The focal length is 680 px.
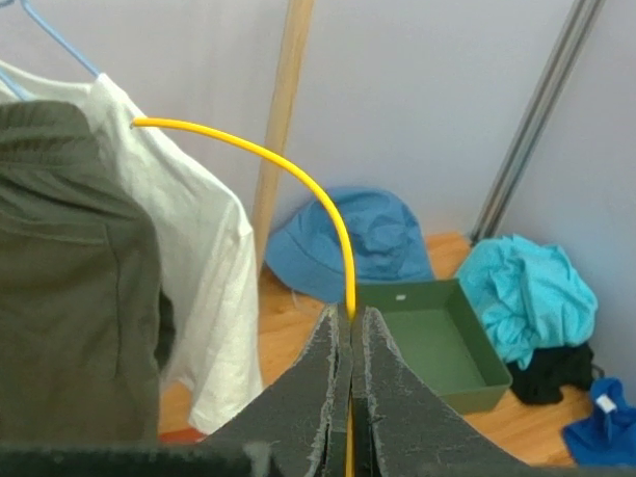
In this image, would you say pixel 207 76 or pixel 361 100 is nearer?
pixel 207 76

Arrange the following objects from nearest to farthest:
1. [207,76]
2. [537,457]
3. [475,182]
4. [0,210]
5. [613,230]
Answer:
[0,210]
[207,76]
[537,457]
[613,230]
[475,182]

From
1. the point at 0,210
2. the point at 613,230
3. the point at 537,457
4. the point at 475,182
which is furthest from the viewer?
the point at 475,182

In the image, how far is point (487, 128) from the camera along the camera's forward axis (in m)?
1.064

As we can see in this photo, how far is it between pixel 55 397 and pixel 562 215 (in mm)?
799

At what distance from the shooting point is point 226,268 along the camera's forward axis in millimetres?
518

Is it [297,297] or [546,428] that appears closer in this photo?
[546,428]

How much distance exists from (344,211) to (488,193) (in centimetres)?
33.2

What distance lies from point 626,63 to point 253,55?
527mm

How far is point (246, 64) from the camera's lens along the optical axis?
0.794m

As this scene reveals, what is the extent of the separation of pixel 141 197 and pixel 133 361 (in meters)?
0.126

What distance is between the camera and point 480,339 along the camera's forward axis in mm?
967

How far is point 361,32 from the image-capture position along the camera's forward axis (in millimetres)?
834

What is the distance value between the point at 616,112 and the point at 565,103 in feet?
0.318

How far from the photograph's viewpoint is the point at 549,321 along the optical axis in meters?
0.957

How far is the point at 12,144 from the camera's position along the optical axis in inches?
18.58

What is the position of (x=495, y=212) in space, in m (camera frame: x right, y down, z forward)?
(0.319, -0.047, 1.196)

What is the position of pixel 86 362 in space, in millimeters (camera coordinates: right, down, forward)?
(-188, 101, 561)

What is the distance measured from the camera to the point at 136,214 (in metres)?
0.463

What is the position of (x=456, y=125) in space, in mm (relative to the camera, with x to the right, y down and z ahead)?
(214, -174, 1027)

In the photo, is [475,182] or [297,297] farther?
[475,182]

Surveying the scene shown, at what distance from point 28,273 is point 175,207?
12.8cm

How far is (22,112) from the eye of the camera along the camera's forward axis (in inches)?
18.32
